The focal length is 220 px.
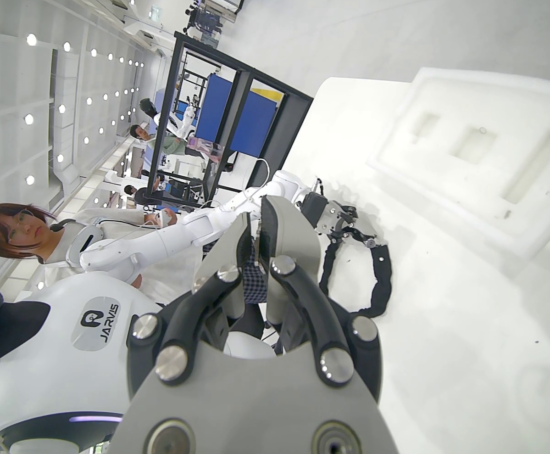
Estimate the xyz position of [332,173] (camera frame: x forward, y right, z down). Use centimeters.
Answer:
(62.3, 16.0, -15.2)

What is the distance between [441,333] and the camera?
34.8 centimetres

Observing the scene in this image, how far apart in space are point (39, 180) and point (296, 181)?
5451mm

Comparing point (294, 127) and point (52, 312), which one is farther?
point (294, 127)

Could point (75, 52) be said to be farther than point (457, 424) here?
Yes

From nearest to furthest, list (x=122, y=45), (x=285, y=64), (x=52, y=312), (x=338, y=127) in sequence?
(x=52, y=312), (x=338, y=127), (x=285, y=64), (x=122, y=45)

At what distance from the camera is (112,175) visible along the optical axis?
4.596 m

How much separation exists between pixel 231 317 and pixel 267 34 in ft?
12.736

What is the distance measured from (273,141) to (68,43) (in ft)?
16.257

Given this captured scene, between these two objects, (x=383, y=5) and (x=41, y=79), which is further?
(x=41, y=79)

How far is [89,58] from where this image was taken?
12.655 ft

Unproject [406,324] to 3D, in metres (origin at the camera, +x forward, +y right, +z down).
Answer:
(0.397, 0.230, 0.171)

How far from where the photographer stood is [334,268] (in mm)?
564

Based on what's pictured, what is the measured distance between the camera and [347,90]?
0.612 metres

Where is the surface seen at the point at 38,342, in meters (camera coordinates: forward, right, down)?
(0.299, -0.359, 0.177)

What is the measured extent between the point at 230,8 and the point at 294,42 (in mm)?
3550

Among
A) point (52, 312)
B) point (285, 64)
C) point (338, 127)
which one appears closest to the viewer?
point (52, 312)

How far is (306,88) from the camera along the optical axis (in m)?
1.842

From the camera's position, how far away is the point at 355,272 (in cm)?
50.7

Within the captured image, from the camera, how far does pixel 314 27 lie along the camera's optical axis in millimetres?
1873

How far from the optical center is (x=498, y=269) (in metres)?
0.299

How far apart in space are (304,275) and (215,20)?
6.351m

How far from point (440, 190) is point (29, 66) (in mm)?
5220
